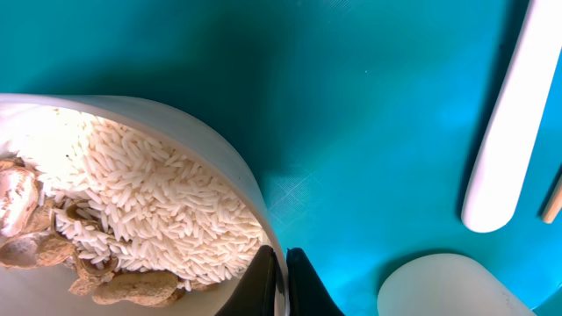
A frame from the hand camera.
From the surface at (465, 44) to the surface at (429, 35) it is 1.4 centimetres.
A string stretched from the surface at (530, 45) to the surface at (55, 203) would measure 17.2 centimetres.
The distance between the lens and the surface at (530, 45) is 8.9 centimetres.
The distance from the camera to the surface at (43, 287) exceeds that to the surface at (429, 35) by 2.2 centimetres.
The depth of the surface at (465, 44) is 9.6 centimetres.
